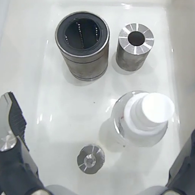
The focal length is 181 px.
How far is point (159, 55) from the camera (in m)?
0.24
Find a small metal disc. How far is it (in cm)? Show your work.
Position in the image: (90, 160)
Edges: (81, 149), (100, 168)
Size in the image = sqrt((100 - 81)^2 + (168 - 149)^2) = 27 px
Actual size: about 2.4 cm
Depth = focal length * actual size / size in the image = 181 * 2.4 / 27 = 16.1 cm
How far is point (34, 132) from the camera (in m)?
0.21
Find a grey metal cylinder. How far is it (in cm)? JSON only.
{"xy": [135, 46], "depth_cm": 20.3}
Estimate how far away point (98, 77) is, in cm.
22.5
